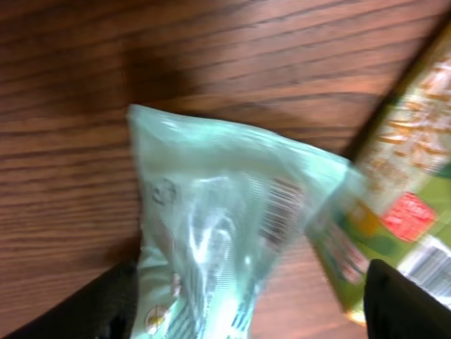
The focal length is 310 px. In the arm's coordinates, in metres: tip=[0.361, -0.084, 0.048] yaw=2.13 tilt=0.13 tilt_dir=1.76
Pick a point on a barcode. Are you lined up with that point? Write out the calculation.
Barcode: at (280, 209)
Spot straight below the gripper: (232, 196)
Offset right in the picture ≈ 0.020 m
Offset up in the picture ≈ -0.007 m
Picture right, in the arm's axes = (cos(yaw), sin(yaw)) = (cos(2.13), sin(2.13)) = (-0.531, 0.848)
Picture up, in the arm's axes = (-sin(yaw), cos(yaw)) = (-0.848, -0.531)
Move = offset right × picture right + offset up × picture up = 0.020 × (-0.531, 0.848) + (-0.007) × (-0.848, -0.531) = (-0.005, 0.021) m
Target = tip + move = (0.361, -0.084) + (-0.005, 0.021) = (0.356, -0.063) m
Distance to move = √((-0.005)² + 0.021²) = 0.022 m
Lined up (within 0.02 m)? 0.022 ≥ 0.02, so no
